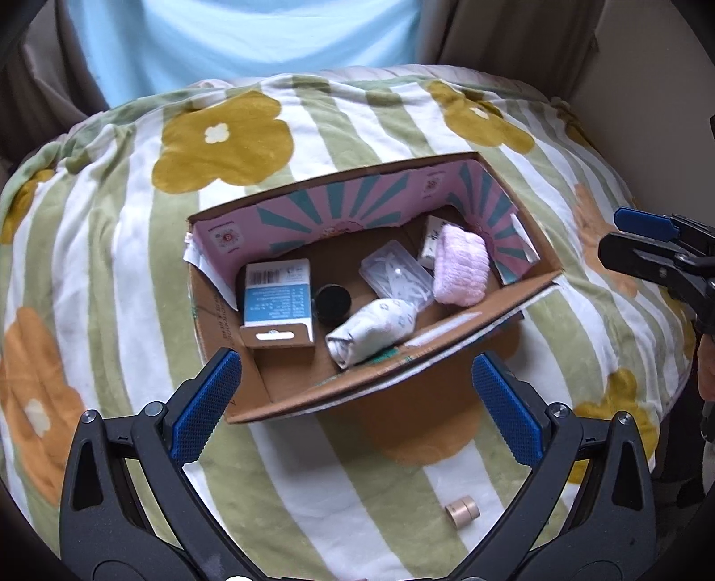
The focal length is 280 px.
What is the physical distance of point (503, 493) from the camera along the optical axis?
0.652ft

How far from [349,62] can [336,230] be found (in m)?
0.650

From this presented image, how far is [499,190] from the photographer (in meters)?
0.255

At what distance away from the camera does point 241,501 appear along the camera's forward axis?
18.0 cm

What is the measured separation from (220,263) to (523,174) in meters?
0.536

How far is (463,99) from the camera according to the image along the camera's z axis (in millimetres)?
514

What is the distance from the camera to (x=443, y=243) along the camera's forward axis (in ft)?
0.875

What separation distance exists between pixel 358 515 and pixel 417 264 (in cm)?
26.9

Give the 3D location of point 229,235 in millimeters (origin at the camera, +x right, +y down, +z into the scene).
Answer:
(-113, -49, 228)

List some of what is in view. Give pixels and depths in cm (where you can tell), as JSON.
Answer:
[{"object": "small roll", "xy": [461, 513]}, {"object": "blanket", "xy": [111, 250]}, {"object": "box", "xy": [298, 384], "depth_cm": 23.7}]

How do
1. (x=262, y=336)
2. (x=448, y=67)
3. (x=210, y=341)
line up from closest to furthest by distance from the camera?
(x=210, y=341) → (x=262, y=336) → (x=448, y=67)

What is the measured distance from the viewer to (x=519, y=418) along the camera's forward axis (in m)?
0.069

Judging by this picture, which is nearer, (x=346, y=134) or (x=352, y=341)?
(x=352, y=341)

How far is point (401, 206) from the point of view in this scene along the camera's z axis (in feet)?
0.966

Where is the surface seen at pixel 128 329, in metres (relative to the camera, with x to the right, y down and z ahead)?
(-0.242, 0.043, 0.220)

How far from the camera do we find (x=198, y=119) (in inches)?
13.81

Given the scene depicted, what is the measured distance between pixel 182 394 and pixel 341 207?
0.739 ft

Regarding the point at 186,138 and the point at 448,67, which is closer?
the point at 186,138
